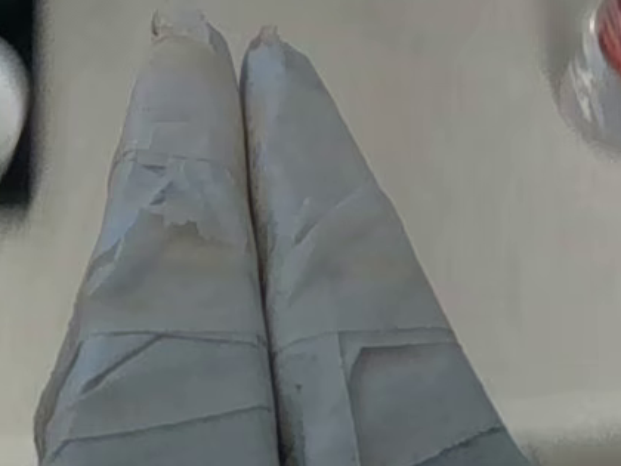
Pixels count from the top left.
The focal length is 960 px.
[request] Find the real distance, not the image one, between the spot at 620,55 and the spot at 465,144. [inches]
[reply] 3.4
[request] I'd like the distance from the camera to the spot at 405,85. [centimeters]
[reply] 50.4
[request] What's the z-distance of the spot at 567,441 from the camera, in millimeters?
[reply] 435
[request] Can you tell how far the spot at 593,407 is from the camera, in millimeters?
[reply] 434
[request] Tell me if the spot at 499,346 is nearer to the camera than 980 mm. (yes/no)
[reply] Yes.
